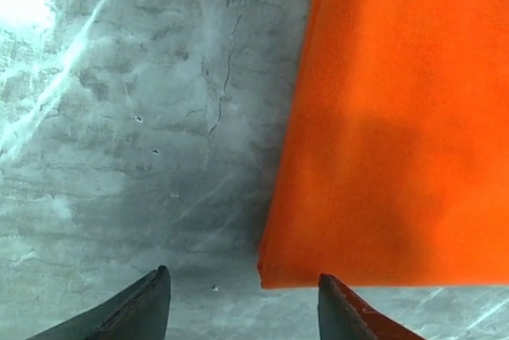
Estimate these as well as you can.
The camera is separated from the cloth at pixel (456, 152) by fourteen centimetres.
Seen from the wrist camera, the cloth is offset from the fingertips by seven centimetres to the right.
